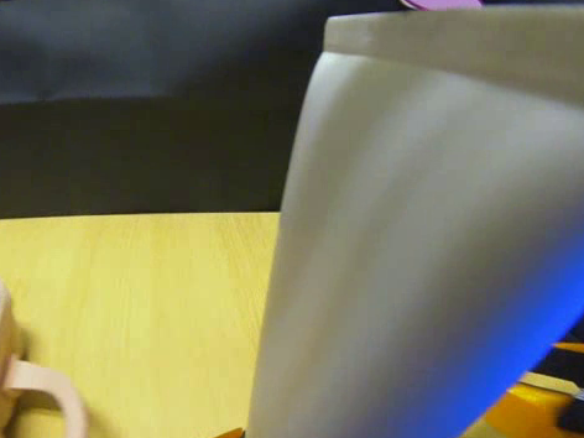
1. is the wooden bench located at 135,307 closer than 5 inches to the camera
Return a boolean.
false
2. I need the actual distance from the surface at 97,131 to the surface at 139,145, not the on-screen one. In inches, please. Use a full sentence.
The surface at 97,131 and the surface at 139,145 are 2.1 inches apart.
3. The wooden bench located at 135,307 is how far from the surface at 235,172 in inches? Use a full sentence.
Taking depth into account, the surface at 235,172 and the wooden bench located at 135,307 are 8.7 inches apart.
